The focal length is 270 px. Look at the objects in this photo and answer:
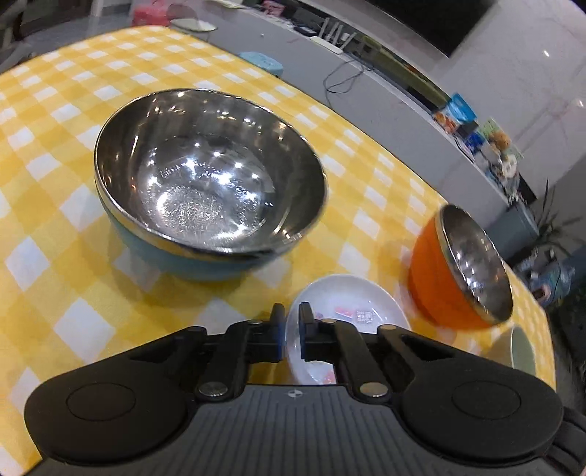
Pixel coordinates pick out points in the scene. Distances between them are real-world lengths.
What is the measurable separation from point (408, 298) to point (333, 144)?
208 millimetres

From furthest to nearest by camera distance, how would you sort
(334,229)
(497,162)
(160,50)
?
(497,162), (160,50), (334,229)

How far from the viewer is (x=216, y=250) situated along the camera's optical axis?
9.8 centimetres

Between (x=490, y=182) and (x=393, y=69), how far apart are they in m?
0.886

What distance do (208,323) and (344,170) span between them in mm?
228

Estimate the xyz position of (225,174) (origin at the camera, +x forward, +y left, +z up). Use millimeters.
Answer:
(155, 40, 41)

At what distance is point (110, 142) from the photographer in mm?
108

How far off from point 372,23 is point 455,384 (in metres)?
1.757

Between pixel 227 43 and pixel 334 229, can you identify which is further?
pixel 227 43

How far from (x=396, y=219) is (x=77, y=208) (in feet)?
1.003

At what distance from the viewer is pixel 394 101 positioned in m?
1.229

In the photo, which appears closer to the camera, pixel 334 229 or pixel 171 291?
pixel 171 291

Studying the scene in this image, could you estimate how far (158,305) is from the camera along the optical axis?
138 mm

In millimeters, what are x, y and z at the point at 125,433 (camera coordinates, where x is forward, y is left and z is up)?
(39, 35, -40)

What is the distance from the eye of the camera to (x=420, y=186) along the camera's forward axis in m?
0.385

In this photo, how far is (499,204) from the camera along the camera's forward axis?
4.217 ft

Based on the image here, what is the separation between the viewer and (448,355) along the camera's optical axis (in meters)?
0.069

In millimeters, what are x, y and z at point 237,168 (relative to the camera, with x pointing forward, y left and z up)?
(158, 33, 45)

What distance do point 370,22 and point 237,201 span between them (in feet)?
5.487

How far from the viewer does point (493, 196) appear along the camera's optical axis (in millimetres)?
1279

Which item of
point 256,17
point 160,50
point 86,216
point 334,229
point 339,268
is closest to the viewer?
point 86,216

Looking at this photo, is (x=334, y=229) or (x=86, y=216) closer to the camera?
(x=86, y=216)

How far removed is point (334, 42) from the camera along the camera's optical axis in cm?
125.7
